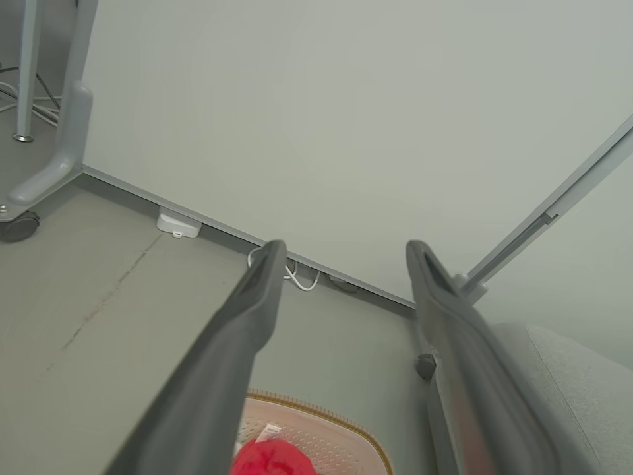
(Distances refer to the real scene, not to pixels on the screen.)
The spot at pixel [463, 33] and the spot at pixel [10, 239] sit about 87 cm from each other.
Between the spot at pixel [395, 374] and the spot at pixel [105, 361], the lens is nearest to the spot at pixel [105, 361].
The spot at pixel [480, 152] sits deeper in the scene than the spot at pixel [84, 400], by 15 cm.
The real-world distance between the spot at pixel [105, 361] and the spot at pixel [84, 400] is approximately 6 cm.
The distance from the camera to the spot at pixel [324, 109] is 62 cm.
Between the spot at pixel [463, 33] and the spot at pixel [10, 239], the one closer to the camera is the spot at pixel [463, 33].
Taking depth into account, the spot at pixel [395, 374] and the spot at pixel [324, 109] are 64 cm apart.
